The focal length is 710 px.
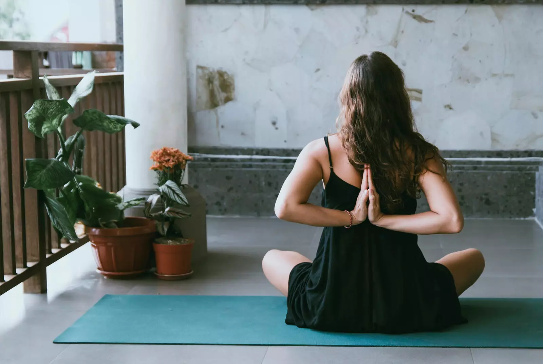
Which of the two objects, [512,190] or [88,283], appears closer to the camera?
[88,283]

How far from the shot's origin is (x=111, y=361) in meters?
2.54

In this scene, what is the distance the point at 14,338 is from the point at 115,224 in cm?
104

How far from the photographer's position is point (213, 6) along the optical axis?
18.3 feet

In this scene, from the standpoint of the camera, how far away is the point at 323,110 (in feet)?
18.3

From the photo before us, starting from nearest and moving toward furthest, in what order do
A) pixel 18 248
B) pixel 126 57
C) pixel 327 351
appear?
pixel 327 351 → pixel 18 248 → pixel 126 57

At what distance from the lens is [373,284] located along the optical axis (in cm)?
272

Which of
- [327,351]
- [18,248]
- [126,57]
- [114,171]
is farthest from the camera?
[114,171]

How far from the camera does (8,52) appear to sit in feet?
25.7

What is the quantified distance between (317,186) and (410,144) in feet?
9.89

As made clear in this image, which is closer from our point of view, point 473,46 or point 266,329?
point 266,329

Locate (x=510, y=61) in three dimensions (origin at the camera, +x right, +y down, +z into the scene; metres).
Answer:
(1.81, -0.91, 5.38)

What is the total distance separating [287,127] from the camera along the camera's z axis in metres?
5.61

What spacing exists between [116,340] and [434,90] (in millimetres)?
3541

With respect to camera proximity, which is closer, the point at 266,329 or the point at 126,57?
the point at 266,329

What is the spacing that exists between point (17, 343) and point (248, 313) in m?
0.95

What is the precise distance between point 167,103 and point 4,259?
4.07 ft

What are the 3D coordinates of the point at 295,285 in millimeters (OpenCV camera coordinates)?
(99, 426, 2932)

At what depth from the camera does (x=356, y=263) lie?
273 cm

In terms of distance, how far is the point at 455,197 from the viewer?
105 inches

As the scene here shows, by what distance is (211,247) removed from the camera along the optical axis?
14.8 feet

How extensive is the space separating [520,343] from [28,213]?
232 cm

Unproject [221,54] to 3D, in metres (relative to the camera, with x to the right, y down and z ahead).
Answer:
(-0.40, -1.01, 5.61)
